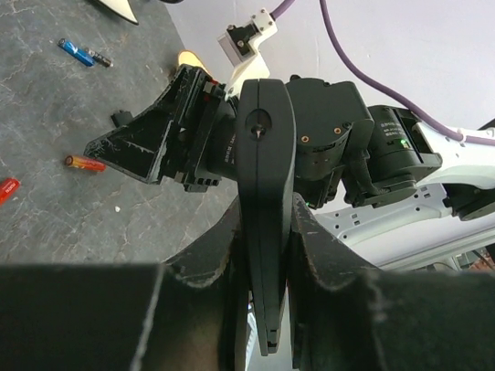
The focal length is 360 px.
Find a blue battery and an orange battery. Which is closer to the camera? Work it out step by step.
Blue battery: at (80, 55), depth ≈ 40.8 cm
Orange battery: at (72, 161), depth ≈ 33.4 cm
Depths: 33.4 < 40.8
Closer to the camera: orange battery
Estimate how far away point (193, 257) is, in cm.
8.2
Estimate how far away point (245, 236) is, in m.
0.088
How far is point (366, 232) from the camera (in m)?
0.510
